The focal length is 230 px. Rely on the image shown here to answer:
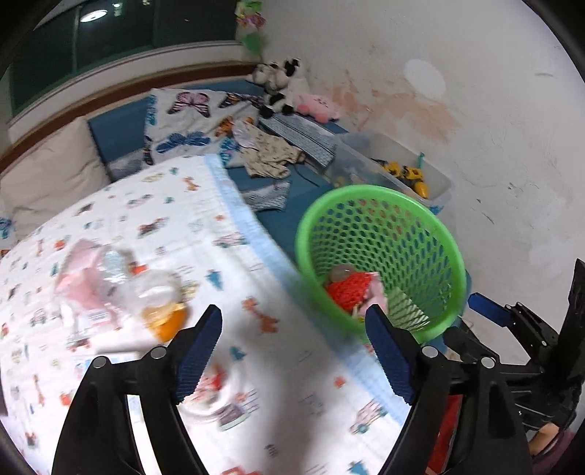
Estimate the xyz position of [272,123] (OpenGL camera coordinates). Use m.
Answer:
(-0.105, 0.672, -1.069)

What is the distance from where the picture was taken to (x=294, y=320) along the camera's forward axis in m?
0.249

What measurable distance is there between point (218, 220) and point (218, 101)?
913 mm

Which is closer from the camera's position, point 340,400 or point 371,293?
point 340,400

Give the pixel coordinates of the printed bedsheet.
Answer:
(255, 365)

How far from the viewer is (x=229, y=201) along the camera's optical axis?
36.2 cm

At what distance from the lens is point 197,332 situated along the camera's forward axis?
0.085 metres

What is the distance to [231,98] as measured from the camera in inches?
36.55

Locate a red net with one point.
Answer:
(347,288)

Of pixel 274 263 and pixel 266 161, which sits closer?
pixel 274 263

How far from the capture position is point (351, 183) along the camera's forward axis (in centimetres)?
78.8

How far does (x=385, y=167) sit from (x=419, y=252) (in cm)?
41.3

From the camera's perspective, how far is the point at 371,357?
22.8 cm

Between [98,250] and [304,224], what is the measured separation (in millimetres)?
283

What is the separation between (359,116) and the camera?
0.904 metres

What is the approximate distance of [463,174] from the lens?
64.0 cm

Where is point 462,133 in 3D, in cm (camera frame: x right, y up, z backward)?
(62.7, 42.6, -56.6)

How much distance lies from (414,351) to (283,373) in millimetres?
174

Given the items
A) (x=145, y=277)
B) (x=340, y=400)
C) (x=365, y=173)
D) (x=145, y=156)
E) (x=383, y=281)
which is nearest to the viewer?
(x=340, y=400)
